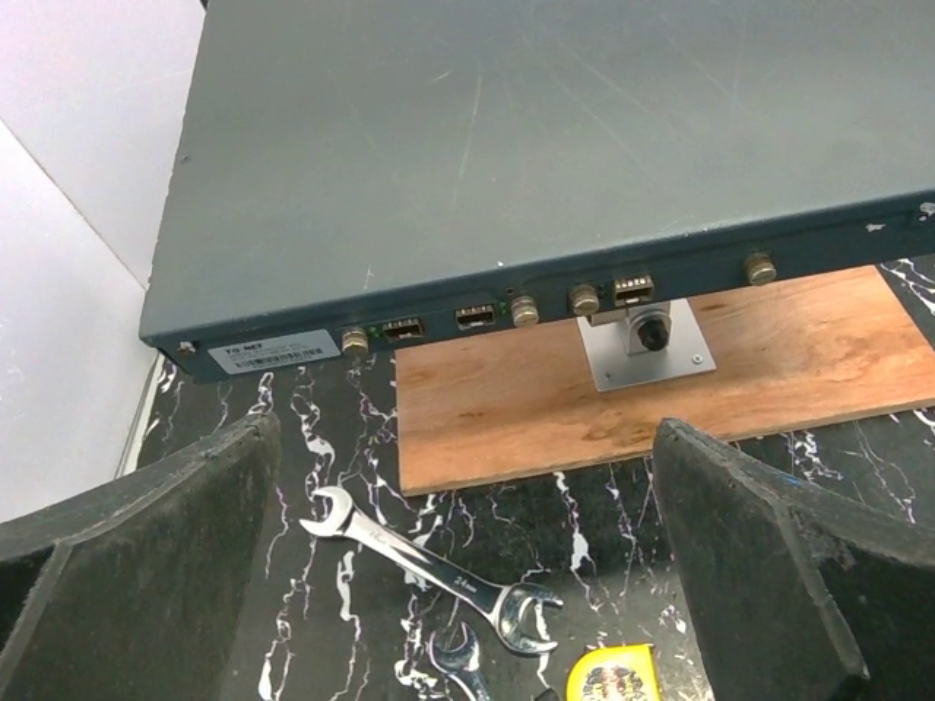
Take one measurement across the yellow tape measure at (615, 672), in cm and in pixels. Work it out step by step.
Actual size ≈ 5.2 cm
Opposite edges: (571, 672), (655, 672)
Size in pixels = 655 - 571 = 84 px
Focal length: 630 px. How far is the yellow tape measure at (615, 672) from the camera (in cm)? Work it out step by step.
Depth = focal length · actual size / size in pixels = 630 · 5.2 / 84 = 39.0 cm
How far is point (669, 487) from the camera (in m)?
0.138
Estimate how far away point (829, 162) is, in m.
0.232
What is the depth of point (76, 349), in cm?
59.9
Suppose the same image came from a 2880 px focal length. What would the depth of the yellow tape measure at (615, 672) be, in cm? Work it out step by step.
Depth = focal length · actual size / size in pixels = 2880 · 5.2 / 84 = 178.3 cm
